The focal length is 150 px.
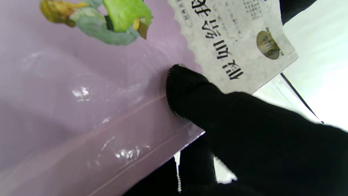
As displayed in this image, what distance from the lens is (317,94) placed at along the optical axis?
1.05 m

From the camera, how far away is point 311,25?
94.6 centimetres

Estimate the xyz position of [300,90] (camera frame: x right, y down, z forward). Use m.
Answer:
(0.884, -0.054, 1.086)

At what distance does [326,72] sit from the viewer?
0.99 metres

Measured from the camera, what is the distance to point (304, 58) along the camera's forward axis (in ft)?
3.34

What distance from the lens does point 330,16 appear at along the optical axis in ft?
2.91

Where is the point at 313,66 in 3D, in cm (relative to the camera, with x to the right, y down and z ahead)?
(90.5, -20.9, 101.2)

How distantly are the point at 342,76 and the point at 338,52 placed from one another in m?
0.16

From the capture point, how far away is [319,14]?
0.91 m

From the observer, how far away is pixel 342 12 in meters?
0.85

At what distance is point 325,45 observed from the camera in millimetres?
949
